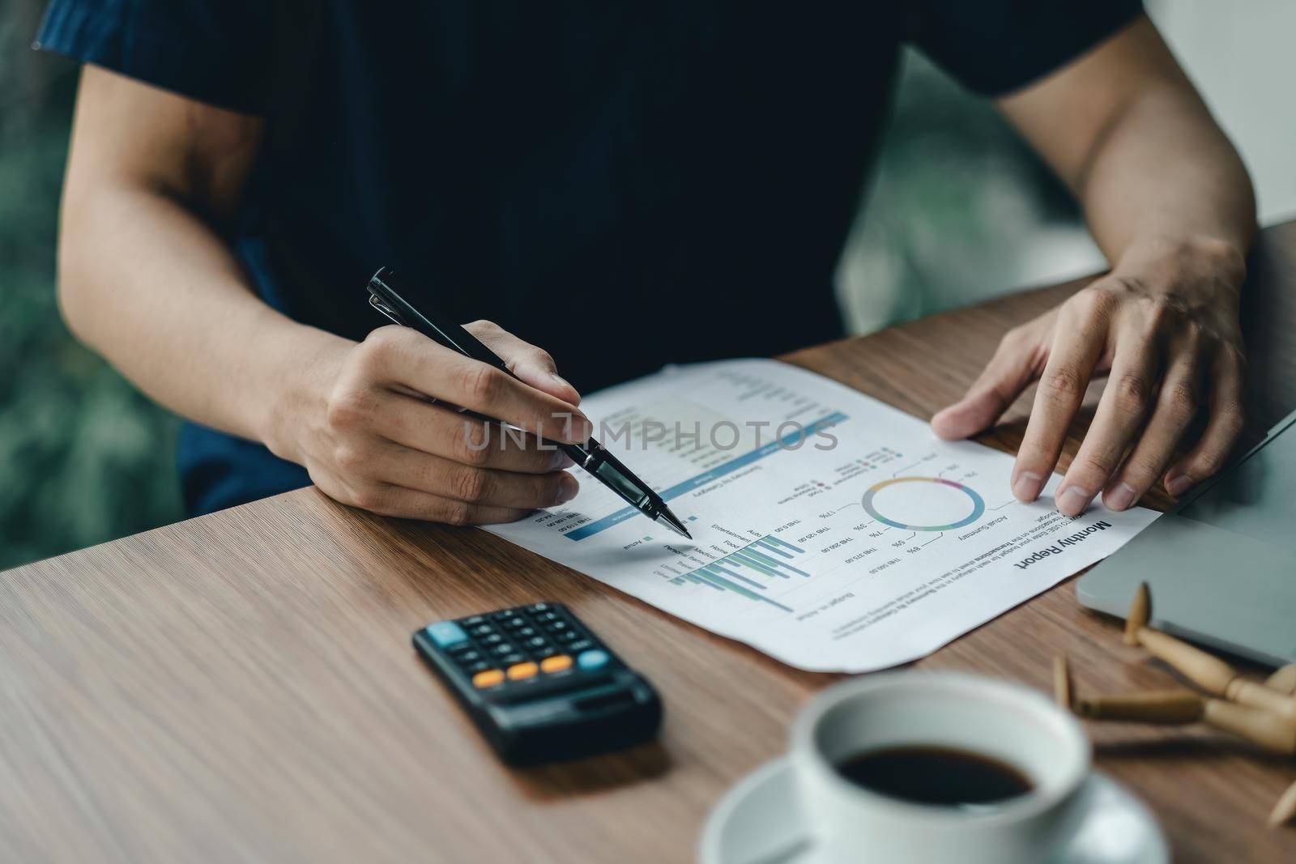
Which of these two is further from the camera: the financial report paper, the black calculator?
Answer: The financial report paper
